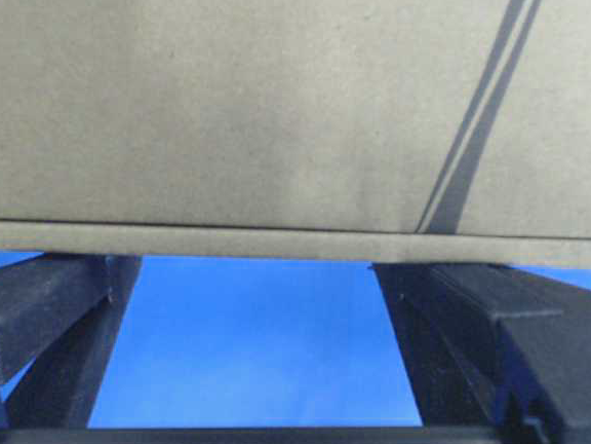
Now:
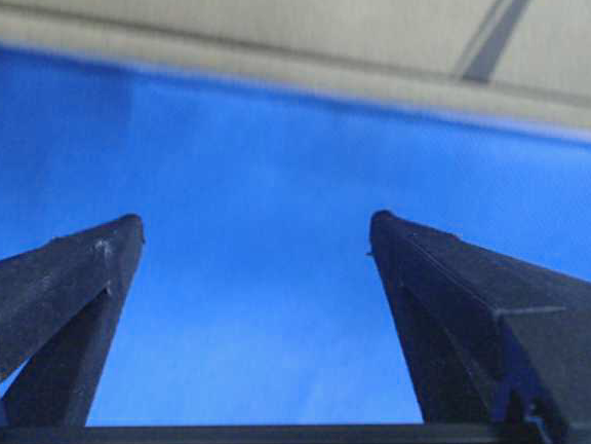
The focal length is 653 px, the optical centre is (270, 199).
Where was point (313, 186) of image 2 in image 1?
[304, 285]
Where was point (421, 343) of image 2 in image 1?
on the gripper
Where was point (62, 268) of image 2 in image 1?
on the gripper
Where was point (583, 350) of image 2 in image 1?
on the gripper
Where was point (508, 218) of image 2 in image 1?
hidden
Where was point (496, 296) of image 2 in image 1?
on the gripper
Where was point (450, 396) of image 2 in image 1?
on the gripper
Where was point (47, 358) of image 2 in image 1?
on the gripper
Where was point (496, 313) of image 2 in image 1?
on the gripper
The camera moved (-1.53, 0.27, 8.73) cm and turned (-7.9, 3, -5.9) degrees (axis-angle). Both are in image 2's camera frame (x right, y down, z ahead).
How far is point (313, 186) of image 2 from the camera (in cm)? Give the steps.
In image 1: (304, 285)
Lens distortion: small
Corrected for the turn = (304, 285) rotated by (7.9, -3, 5.9) degrees = (265, 196)
Parallax in x = 265 − 313 = -48 px
Pixels from centre = 265 − 270 = -5 px
Depth = (focal length × move right − pixels from centre × move ahead) ÷ parallax = (653 × (-1.53) − (-5) × 8.73) ÷ (-48) = (-999.09 − (-43.65)) ÷ (-48) = -955.44 ÷ (-48) = 19.9 cm
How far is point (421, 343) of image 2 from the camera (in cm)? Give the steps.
In image 1: it moves with the camera, so can't triangulate
Depth ≈ 14.2 cm
